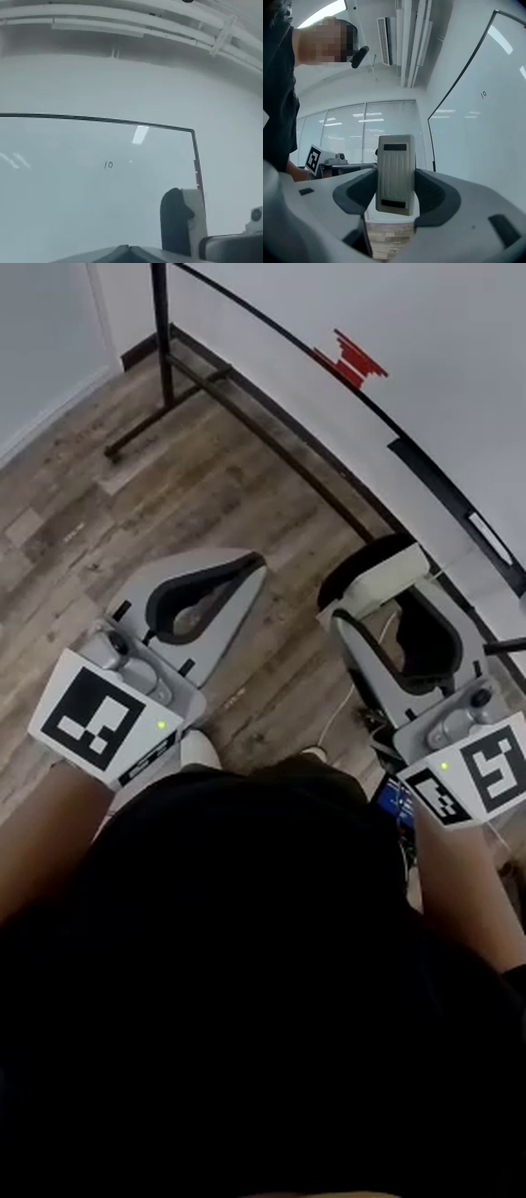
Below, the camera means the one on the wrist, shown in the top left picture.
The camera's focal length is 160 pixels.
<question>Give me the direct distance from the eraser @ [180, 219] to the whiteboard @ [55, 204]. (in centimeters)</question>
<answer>55.8 centimeters</answer>
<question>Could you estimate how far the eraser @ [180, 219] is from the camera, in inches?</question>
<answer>5.1 inches</answer>
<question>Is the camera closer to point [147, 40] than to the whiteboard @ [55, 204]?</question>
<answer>no</answer>
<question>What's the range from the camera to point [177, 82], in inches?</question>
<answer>59.6 inches</answer>
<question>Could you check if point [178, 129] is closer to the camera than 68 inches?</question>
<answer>yes</answer>
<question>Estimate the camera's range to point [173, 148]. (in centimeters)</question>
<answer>75.3 centimeters</answer>
